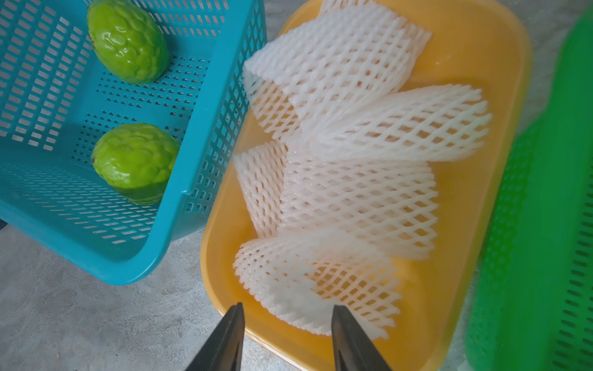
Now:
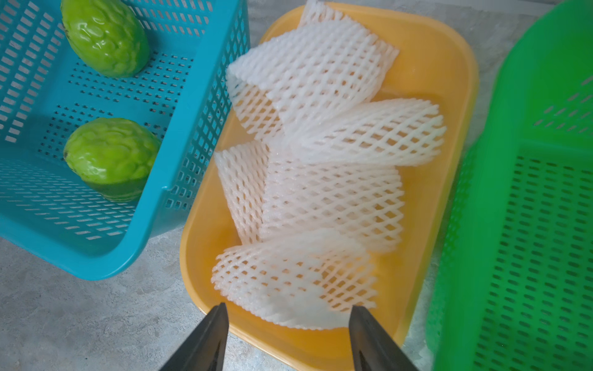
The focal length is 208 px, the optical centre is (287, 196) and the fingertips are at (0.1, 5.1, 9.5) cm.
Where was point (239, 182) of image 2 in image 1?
[259, 184]
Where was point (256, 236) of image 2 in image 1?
[275, 236]
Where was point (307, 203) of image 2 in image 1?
[325, 204]
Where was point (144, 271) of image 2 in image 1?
[167, 272]
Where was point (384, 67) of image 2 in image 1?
[414, 53]
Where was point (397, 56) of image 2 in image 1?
[429, 40]
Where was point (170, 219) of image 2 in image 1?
[191, 222]
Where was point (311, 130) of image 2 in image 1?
[331, 125]
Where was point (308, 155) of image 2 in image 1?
[327, 152]
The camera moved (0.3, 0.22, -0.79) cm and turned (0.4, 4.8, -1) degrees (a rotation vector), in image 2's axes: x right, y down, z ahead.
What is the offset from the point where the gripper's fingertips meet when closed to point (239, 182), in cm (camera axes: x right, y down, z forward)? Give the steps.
In image 1: (259, 184)
Lens distortion: small
Without the rotation = (259, 184) rotated by (-0.4, -4.8, 1) degrees = (241, 185)
Parallax in y = 185 - 182 = 3 px, too small to triangulate
Depth by eye ≈ 16.4 cm
Right of the camera = (x - centre x) × depth / focal length = (239 - 287) × 16.4 / 208 = -3.8 cm
Down from the camera = (y - centre y) × depth / focal length = (182 - 196) × 16.4 / 208 = -1.1 cm
Offset = (right, down, depth) - fingertips = (-3.8, -1.1, 16.4) - (0.1, 5.1, 9.5) = (-3.9, -6.2, 6.9) cm
Between the fingers? no
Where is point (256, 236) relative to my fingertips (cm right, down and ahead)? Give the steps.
In image 1: (275, 236)
Lens distortion: small
Without the rotation = (275, 236) rotated by (-0.4, -4.8, 1) degrees = (257, 237)
Parallax in x = 257 - 256 = 1 px, too small to triangulate
Depth by eye ≈ 18.0 cm
Right of the camera ≈ -2.7 cm
Down from the camera ≈ 3.2 cm
Offset = (right, down, depth) - fingertips = (-2.7, 3.2, 18.0) - (0.1, 5.1, 9.5) = (-2.8, -1.9, 8.5) cm
Between the fingers? no
